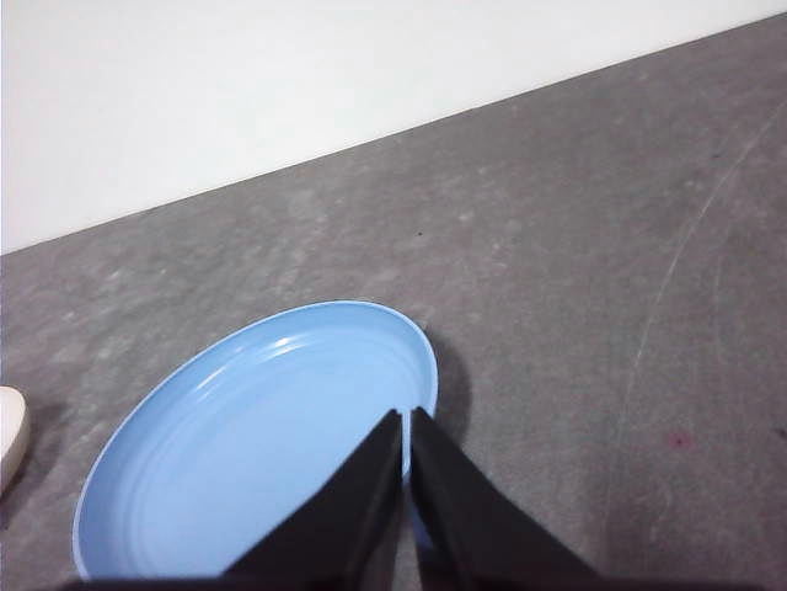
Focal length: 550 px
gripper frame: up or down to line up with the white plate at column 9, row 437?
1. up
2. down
2.
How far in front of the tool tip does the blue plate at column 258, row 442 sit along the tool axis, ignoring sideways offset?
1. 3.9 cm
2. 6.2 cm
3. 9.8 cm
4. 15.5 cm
4.
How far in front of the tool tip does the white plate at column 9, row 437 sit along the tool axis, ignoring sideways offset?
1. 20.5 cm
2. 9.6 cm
1.
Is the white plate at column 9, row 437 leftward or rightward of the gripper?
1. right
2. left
2.
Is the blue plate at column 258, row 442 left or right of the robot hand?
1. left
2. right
1.
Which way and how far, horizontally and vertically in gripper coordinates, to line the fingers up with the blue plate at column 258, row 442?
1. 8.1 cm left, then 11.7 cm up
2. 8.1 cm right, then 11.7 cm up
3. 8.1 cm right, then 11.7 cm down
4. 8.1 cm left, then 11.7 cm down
4.
